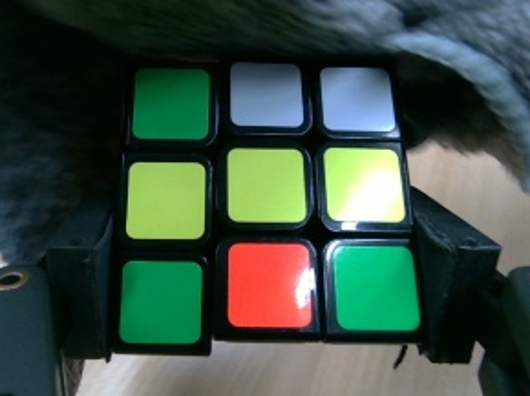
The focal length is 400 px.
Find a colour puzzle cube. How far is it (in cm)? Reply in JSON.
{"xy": [265, 249], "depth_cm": 8.3}
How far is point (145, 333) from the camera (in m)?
0.080
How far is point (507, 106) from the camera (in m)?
0.099
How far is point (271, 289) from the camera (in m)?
0.081
